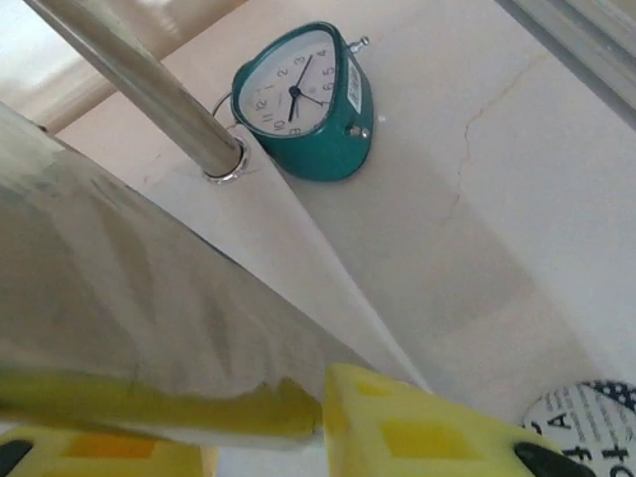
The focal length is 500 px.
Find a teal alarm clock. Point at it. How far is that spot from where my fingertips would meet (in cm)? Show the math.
Where the fingertips would meet: pixel (273, 389), depth: about 9.4 cm
Teal alarm clock: pixel (301, 96), depth: about 29.5 cm
Forward = object depth - fingertip depth = 29.5 - 9.4 = 20.1 cm
Right of the fingertips: about 1.9 cm
Down from the fingertips: about -10.1 cm
Straight-line distance = sqrt(forward^2 + right^2 + down^2) = sqrt(20.1^2 + 1.9^2 + (-10.1)^2) = 22.6 cm
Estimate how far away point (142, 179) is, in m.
0.397
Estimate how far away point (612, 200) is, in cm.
25.3
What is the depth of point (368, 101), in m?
0.325
